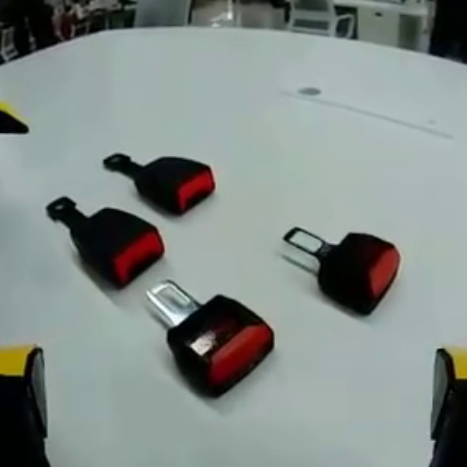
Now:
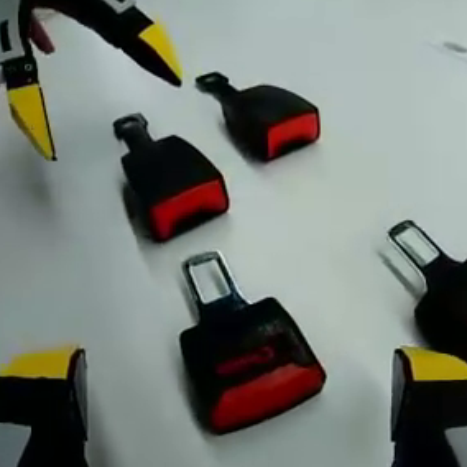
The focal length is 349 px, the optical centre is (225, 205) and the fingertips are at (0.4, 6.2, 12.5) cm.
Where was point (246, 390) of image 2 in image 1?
[224, 353]
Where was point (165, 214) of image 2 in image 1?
[121, 265]
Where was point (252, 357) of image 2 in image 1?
[221, 330]
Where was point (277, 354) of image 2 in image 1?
[236, 323]
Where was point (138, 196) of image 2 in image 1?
[92, 258]
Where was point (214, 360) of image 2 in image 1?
[194, 343]
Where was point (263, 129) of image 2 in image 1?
[172, 190]
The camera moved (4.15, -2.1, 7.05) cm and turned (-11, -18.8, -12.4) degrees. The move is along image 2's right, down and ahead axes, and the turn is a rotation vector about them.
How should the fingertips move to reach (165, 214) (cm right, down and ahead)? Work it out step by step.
In image 1: (121, 265)
Lens distortion: small
Without the rotation = (121, 265) rotated by (11, 18.8, 12.4) degrees = (236, 186)
Shift in x = 236 - 165 = 71 px
Pixels from centre = 236 - 225 = 11 px
Depth = (focal length · move right - pixels from centre · move ahead) / shift = (349 · 4.15 - 11 · 7.05) / 71 = (1448.35 - 77.55) / 71 = 1370.8 / 71 = 19.3 cm
Right of the camera = (x - centre x) · depth / focal length = (165 - 225) · 19.3 / 349 = -3.3 cm
Down from the camera = (y - centre y) · depth / focal length = (214 - 205) · 19.3 / 349 = 0.5 cm
Offset = (right, down, depth) - fingertips = (-3.3, 0.5, 19.3) - (0.4, 6.2, 12.5) = (-3.7, -5.7, 6.8) cm
Between the fingers? no
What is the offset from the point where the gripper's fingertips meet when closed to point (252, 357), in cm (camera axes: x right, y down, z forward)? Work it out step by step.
In image 1: (221, 330)
Lens distortion: noticeable, but triangulation still works here
Without the rotation = (221, 330) rotated by (11, 18.8, 12.4) degrees = (316, 270)
Shift in y = 270 - 357 = -87 px
Pixels from centre = 270 - 205 = 65 px
Depth = (focal length · move down - pixels from centre · move ahead) / shift = (349 · (-2.1) - 65 · 7.05) / (-87) = (-732.9 - 458.25) / (-87) = -1191.15 / (-87) = 13.7 cm
Right of the camera ≈ 1.2 cm
Down from the camera ≈ 6.4 cm
Offset = (right, down, depth) - fingertips = (1.2, 6.4, 13.7) - (0.4, 6.2, 12.5) = (0.8, 0.2, 1.2) cm
Between the fingers? maybe
